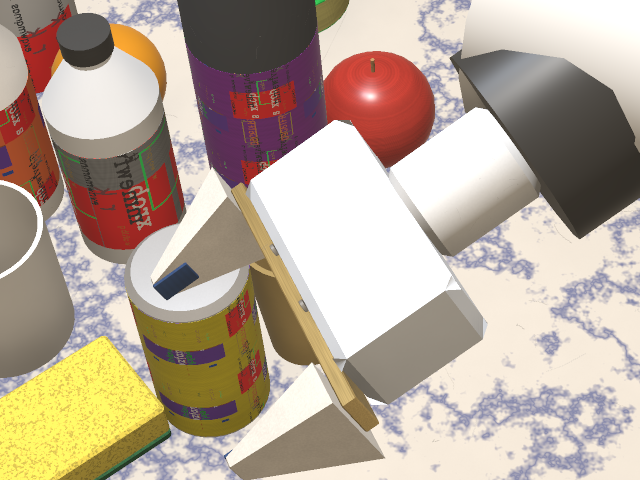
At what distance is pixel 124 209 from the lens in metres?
0.911

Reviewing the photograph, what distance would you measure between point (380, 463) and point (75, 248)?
251 mm

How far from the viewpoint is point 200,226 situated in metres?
0.602

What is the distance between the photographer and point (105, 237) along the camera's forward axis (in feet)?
3.064

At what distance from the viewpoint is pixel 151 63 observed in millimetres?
985

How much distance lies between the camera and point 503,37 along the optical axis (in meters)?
0.532

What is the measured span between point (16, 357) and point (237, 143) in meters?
0.181

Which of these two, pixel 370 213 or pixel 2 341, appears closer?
pixel 370 213

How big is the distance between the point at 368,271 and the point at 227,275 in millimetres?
255

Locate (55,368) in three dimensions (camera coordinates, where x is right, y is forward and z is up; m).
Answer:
(-0.152, 0.870, -0.074)

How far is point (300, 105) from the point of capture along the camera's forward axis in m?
0.872

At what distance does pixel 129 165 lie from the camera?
2.899 ft

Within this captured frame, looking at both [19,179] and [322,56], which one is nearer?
[19,179]

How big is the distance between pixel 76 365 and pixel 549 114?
0.427m

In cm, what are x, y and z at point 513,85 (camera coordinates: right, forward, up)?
(6.7, 52.7, 5.4)

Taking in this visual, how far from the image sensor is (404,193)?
551 mm

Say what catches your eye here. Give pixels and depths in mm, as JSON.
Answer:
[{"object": "bottle", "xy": [111, 140], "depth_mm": 864}]

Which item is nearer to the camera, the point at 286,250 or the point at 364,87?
the point at 286,250
